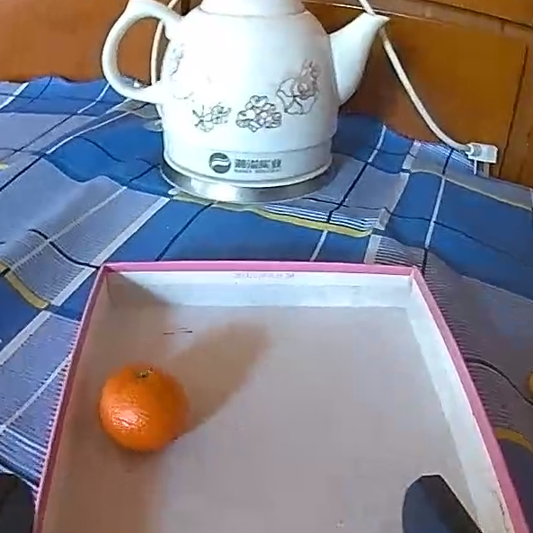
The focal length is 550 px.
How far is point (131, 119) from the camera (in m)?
0.552
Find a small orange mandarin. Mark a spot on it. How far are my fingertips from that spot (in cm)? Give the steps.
Where the fingertips would meet: at (215, 472), depth ≈ 13.1 cm
Small orange mandarin: at (143, 401), depth ≈ 23.0 cm
Ahead = object depth - fingertip depth = 23.0 - 13.1 = 9.9 cm
Right of the fingertips ≈ -3.0 cm
Down from the fingertips ≈ -0.4 cm
Total distance = √(ahead² + right² + down²) = √(9.9² + (-3.0)² + (-0.4)²) = 10.4 cm
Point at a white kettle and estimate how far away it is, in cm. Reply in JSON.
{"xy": [248, 93], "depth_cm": 38.1}
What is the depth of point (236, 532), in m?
0.218
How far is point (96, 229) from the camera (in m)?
0.401
